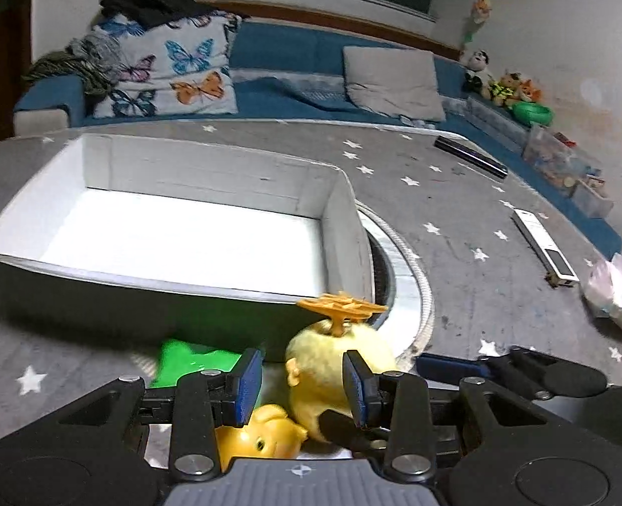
Operator: Depth comparison between the point at <326, 233> and the black bar at pixel <470, 156>: which is farther?
Robot: The more distant is the black bar at pixel <470, 156>.
Operator: What's the camera's distance to the point at <610, 399>?
Robot: The depth is 13.5 centimeters.
Operator: How do the orange rubber duck at pixel <260, 436> and the remote at pixel <545, 251> compare, which is closer to the camera?
Robot: The nearer one is the orange rubber duck.
Operator: Estimate the camera's range to the plastic bag at pixel <620, 286>.
Robot: Approximately 35.3 centimeters.
Operator: The point at <484, 428> closer than 10 centimeters to the lens? Reply YES or NO.
Robot: YES
